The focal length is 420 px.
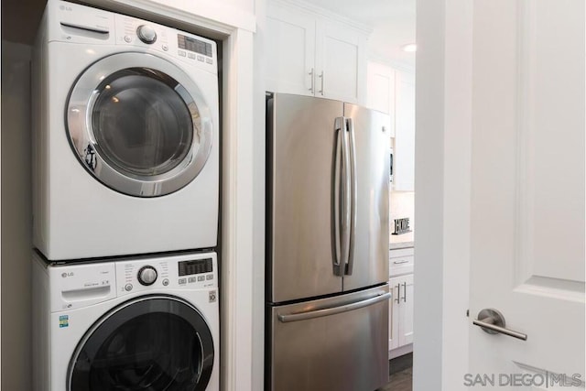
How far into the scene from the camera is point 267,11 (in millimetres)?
2408

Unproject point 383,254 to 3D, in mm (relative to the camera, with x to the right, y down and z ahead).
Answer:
(553, 359, 2549)

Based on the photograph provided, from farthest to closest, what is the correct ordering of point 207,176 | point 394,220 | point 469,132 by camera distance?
point 394,220 → point 207,176 → point 469,132

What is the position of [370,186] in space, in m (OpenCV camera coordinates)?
(0.45, -0.05, 2.44)

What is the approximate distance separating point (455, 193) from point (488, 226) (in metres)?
0.16

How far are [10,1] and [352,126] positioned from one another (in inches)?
66.4

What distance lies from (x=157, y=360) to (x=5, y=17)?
1.54 metres

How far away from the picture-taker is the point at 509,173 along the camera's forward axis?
1.00m

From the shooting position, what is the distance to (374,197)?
8.11ft

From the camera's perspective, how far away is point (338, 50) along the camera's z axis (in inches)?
110

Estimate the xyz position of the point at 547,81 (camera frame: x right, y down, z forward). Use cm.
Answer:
(57, -26, 94)

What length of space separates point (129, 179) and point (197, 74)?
0.49m

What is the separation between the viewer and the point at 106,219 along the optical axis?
144 centimetres

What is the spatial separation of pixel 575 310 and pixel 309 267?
4.45 ft

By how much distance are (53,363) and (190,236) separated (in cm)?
60

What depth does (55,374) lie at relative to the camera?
52.2 inches

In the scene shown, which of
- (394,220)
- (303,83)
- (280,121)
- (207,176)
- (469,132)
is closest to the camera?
(469,132)

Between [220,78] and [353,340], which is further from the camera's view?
[353,340]

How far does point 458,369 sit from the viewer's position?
3.90 feet

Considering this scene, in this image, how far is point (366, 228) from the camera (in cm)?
241

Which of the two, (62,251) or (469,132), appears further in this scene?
(62,251)

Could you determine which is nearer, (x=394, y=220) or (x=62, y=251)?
(x=62, y=251)

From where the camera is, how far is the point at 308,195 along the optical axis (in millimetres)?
2145
